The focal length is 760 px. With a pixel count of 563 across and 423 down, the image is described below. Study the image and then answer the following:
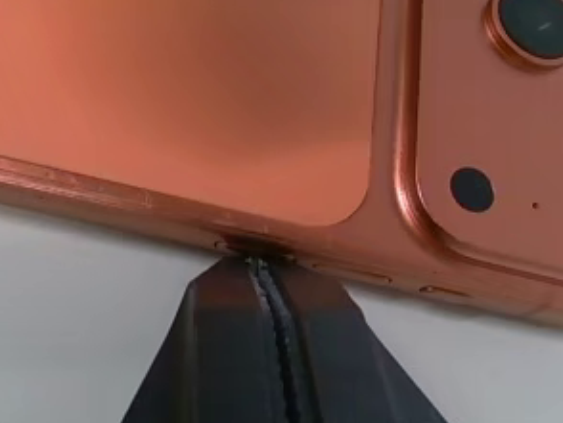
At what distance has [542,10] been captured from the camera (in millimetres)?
117

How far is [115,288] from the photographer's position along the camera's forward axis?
9.6 cm

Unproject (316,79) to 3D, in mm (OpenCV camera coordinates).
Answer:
(4, -18, 104)

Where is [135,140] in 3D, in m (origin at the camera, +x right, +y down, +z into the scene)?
(-0.018, -0.009, 0.093)

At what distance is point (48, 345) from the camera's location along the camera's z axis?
0.093 m

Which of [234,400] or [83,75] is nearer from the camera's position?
[234,400]

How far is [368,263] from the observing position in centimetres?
9.8

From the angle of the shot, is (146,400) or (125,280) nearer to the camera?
(146,400)

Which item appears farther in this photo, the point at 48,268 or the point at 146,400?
the point at 48,268

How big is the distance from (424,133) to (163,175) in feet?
0.116

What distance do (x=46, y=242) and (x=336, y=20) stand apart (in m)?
0.051

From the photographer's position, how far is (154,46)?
0.321 ft

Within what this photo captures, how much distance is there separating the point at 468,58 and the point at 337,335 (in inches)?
2.16

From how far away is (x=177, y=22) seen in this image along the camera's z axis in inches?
3.94

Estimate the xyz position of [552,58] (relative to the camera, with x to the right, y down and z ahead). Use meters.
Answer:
(0.039, -0.022, 0.114)

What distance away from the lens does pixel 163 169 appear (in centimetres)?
9.3

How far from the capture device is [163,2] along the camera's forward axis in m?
0.101

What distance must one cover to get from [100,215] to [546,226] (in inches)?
2.31

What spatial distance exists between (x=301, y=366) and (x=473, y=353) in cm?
4.7

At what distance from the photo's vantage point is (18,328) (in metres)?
0.092
